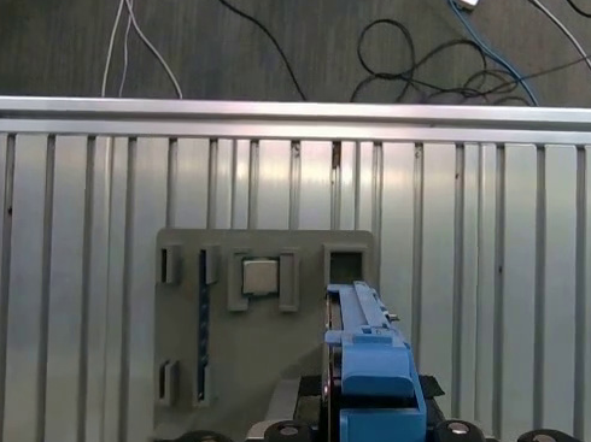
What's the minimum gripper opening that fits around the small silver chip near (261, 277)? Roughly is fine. 32 millimetres wide.
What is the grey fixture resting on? The grey fixture is resting on the metal table.
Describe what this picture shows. A blue gripper part reaches over a grey fixture holding a small square silver piece and a narrow strip, on a grooved metal table with loose cables on the floor beyond it.
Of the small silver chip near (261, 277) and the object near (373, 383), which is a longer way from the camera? The more distant is the small silver chip.
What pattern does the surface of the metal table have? Parallel straight grooves
